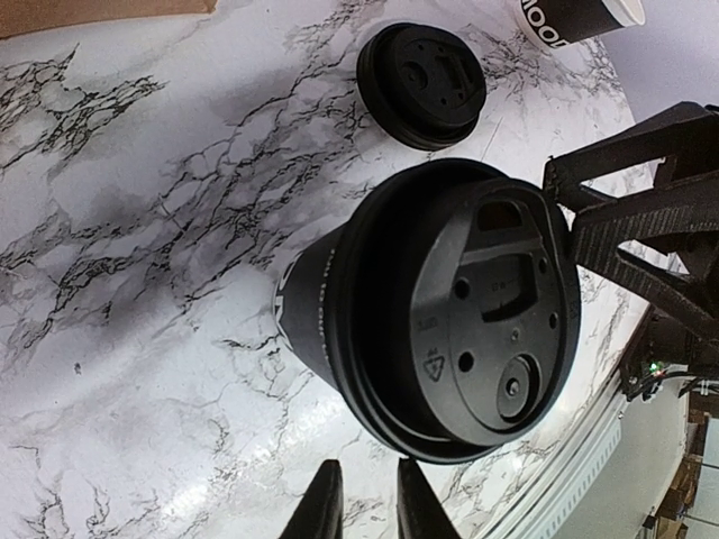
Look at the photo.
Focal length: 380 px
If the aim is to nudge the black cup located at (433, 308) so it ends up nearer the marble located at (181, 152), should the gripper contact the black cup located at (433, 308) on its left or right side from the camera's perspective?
right

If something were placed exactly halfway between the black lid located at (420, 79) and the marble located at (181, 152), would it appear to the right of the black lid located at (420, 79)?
no

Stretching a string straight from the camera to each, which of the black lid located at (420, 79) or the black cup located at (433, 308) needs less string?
the black cup

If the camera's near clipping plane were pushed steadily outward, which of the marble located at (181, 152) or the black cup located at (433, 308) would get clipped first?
the black cup

